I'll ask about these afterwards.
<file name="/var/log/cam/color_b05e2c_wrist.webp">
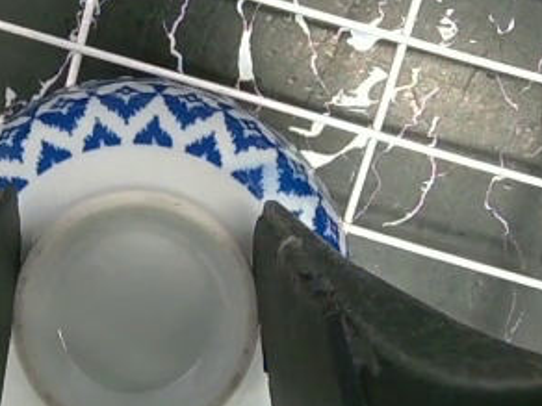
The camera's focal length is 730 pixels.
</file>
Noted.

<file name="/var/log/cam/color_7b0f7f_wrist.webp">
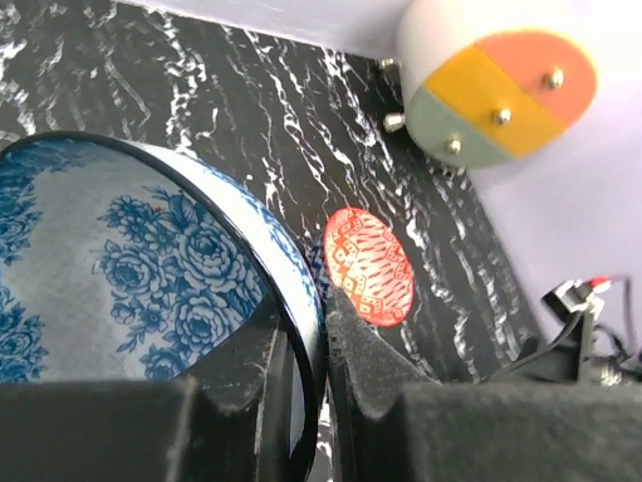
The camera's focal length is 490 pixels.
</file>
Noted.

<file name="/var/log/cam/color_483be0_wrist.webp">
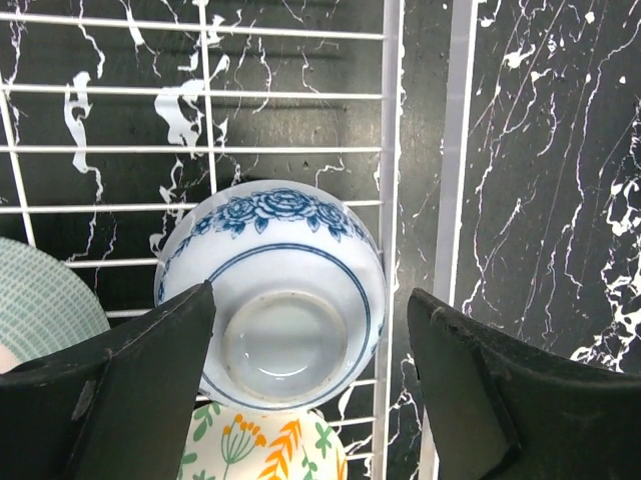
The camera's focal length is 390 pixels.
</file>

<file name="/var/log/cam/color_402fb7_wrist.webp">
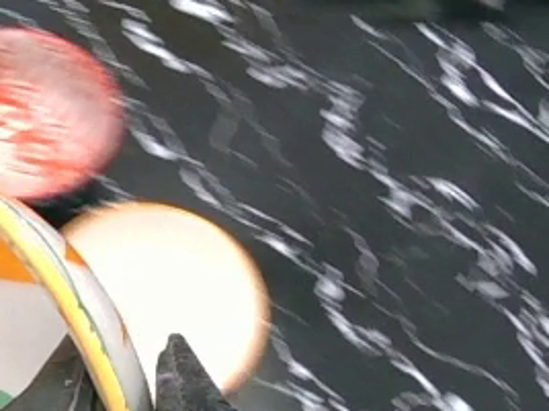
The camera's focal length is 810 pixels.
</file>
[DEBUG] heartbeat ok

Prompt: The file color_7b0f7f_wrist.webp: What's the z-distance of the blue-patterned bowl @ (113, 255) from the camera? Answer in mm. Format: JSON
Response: {"answer_mm": 167}

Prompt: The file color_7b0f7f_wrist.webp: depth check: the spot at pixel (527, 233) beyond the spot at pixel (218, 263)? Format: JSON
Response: {"answer": true}

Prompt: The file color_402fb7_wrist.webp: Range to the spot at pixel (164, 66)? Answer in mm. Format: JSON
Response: {"answer_mm": 540}

